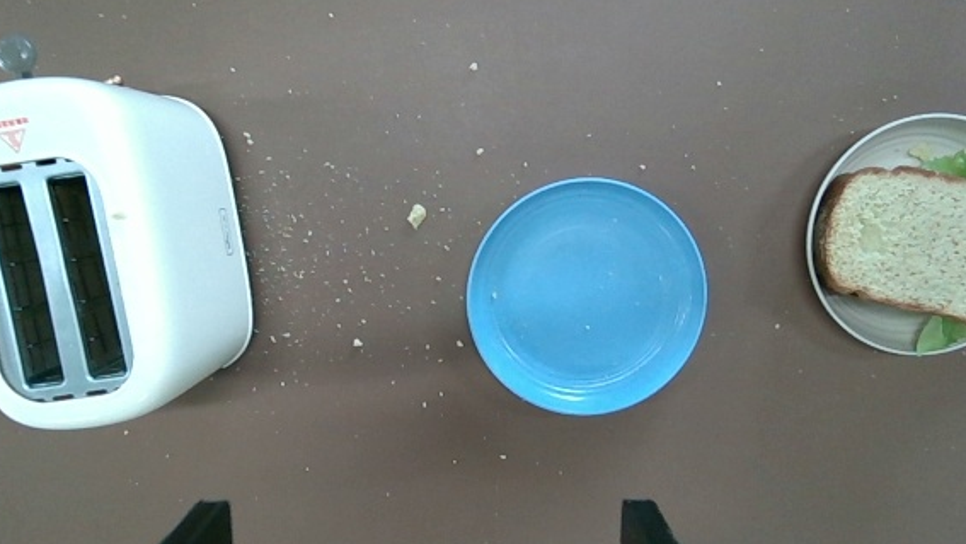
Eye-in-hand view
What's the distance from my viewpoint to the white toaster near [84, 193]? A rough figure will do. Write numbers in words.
Four hundred twenty-four millimetres
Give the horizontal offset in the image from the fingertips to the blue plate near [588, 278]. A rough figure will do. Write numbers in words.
One hundred nine millimetres to the right
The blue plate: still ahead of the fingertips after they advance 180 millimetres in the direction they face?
Yep
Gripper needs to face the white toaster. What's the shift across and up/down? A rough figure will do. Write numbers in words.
Two hundred forty millimetres to the left / eighty-five millimetres up
